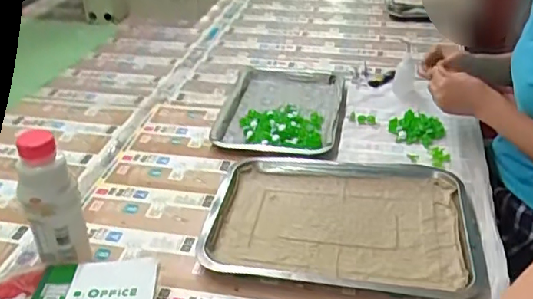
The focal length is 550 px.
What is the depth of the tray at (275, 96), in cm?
105.9
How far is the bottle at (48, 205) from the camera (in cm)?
64.5
